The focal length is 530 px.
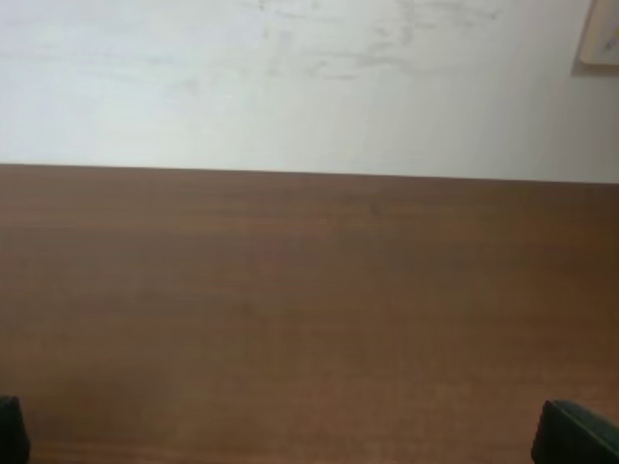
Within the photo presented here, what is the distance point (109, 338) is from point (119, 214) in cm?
18.6

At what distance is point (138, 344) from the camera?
35.5 centimetres

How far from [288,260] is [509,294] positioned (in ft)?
0.608

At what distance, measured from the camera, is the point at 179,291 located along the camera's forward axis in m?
0.413

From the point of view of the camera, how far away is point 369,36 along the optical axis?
0.560 m

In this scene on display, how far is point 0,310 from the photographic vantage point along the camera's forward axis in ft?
1.232

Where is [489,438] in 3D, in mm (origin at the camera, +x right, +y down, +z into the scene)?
(104, 120, 311)

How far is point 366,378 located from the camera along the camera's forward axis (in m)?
0.344

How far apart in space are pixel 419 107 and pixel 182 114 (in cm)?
26.8

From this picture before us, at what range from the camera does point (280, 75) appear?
577 mm

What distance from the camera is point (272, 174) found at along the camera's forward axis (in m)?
0.625

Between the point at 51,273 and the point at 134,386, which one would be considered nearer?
the point at 134,386

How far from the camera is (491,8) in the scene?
548 millimetres

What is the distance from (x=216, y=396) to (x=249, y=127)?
358mm

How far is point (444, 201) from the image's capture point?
0.586 m

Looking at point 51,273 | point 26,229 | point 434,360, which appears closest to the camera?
point 434,360

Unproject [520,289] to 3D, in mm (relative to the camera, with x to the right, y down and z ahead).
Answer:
(175, 48, 449)

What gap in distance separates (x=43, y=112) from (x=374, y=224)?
39.1 centimetres

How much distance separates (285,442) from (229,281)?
16.2cm

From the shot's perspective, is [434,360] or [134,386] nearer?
[134,386]

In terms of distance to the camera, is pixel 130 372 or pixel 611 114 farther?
pixel 611 114

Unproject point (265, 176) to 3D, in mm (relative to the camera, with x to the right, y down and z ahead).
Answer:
(-52, -66, 619)

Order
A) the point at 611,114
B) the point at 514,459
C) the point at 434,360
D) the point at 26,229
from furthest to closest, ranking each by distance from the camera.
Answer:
the point at 611,114 > the point at 26,229 > the point at 434,360 > the point at 514,459
